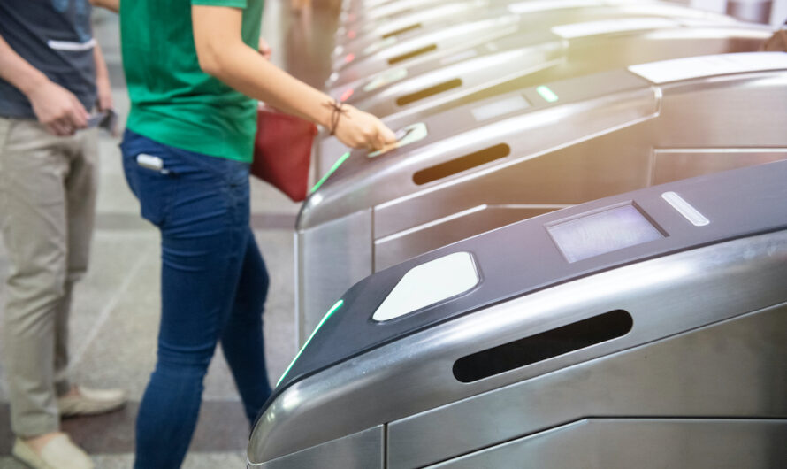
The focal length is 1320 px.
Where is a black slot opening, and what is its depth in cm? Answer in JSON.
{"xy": [542, 345], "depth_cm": 183.7}
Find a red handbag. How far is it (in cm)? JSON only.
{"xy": [283, 151], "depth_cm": 242.8}
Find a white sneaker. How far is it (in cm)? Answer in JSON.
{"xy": [91, 402], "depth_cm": 310.3}
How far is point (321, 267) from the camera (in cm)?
245.6
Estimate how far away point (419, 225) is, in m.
2.383
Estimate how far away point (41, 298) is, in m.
2.760
